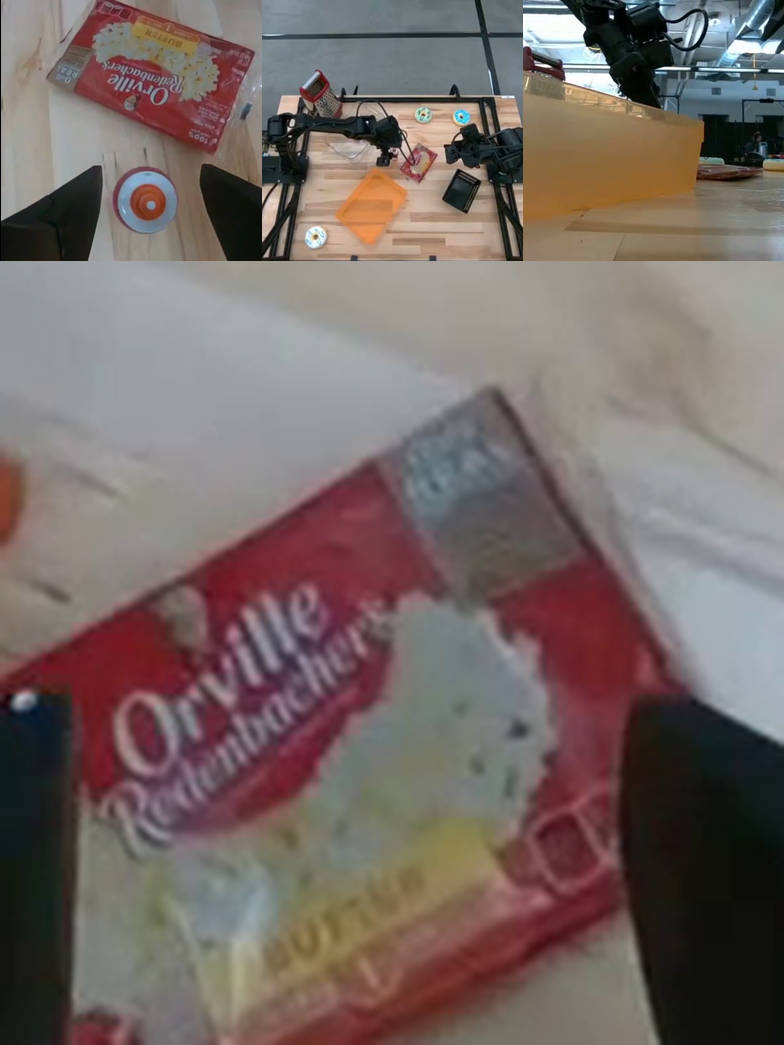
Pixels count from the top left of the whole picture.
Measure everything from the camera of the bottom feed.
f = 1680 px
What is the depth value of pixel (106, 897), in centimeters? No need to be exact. approximately 34 cm
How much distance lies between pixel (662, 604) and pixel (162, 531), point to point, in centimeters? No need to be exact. approximately 11 cm
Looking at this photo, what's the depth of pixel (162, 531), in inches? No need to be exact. approximately 15 in
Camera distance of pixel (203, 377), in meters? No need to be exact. approximately 0.39 m
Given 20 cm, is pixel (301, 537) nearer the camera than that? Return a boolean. false
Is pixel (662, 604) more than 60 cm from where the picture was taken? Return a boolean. false
